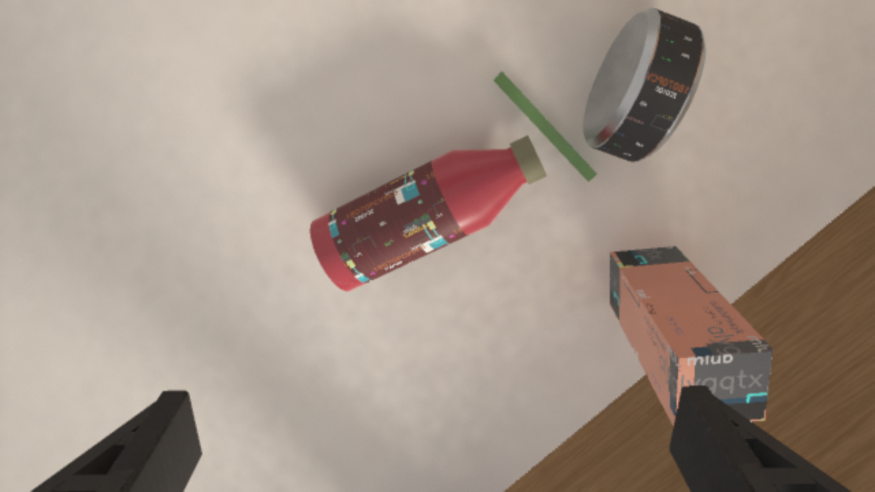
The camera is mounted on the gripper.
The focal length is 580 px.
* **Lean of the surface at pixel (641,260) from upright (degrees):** 0
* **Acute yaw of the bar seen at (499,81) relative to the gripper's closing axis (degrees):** 45
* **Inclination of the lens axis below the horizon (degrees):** 68
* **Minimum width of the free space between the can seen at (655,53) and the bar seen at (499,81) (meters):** 0.019
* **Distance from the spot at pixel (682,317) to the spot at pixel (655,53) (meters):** 0.148
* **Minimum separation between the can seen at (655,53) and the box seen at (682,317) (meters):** 0.080
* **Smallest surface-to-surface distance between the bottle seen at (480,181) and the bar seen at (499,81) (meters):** 0.013
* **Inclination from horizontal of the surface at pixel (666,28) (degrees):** 53
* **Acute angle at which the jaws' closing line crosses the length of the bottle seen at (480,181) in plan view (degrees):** 27
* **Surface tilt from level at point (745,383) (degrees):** 0
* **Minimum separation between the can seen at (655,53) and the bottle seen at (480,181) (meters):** 0.031
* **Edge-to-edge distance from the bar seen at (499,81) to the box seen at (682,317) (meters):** 0.059
